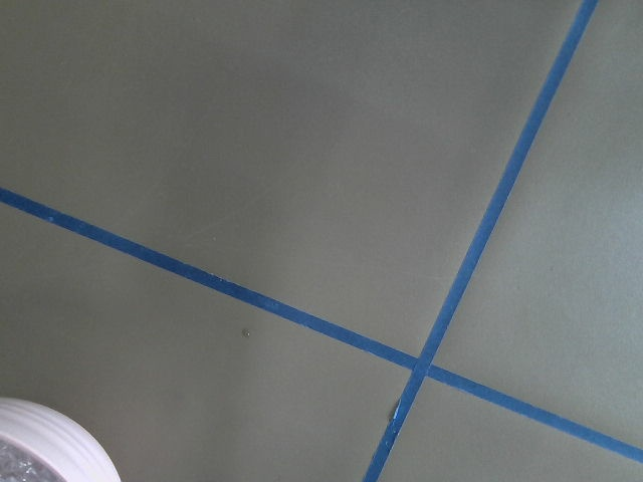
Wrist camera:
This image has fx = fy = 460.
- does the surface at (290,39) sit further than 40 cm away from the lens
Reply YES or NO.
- NO
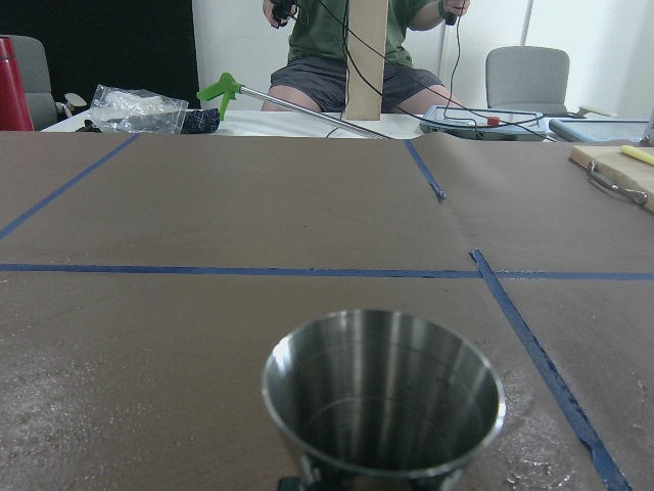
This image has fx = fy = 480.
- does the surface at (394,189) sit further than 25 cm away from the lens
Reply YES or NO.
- YES
